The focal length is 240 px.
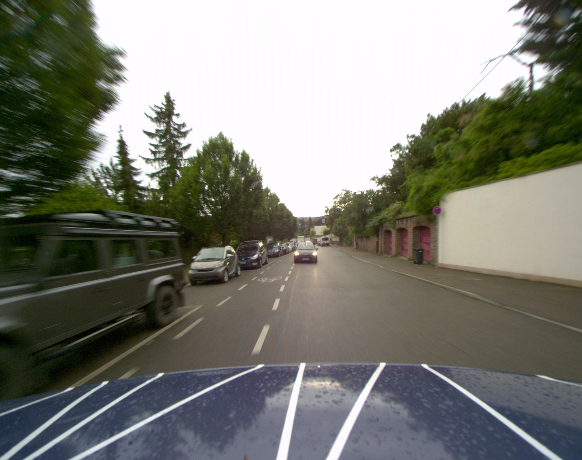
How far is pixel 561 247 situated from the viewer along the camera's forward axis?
5.89 m

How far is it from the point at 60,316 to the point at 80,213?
12.3 metres

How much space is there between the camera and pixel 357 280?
976 cm

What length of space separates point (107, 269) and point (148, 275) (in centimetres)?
80

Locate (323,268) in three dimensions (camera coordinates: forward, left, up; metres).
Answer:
(14.19, -2.06, -2.37)

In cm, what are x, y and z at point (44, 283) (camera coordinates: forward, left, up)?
(274, 272, -60)

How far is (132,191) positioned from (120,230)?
14.0 metres

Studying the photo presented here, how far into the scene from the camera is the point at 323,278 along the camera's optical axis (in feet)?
33.7

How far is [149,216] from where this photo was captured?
1484 cm

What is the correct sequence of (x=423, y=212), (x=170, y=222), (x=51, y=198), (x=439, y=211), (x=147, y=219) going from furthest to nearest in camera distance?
1. (x=170, y=222)
2. (x=147, y=219)
3. (x=423, y=212)
4. (x=439, y=211)
5. (x=51, y=198)

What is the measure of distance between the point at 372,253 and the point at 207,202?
17.7 meters

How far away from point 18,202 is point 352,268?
1303 cm

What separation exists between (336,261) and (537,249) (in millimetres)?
13121

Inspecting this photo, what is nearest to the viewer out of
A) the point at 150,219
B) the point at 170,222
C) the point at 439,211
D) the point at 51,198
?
the point at 51,198

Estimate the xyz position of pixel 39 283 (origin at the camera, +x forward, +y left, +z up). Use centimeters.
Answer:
(285, 288, -62)

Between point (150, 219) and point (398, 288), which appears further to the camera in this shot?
point (150, 219)

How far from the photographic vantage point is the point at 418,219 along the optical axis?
1424 centimetres

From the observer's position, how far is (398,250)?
18089mm

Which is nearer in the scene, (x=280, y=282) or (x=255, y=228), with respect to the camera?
(x=280, y=282)

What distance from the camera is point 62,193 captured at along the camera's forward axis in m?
4.65

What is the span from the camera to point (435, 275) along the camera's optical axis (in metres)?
9.98

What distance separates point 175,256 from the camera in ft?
18.5

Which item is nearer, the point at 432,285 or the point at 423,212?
the point at 432,285
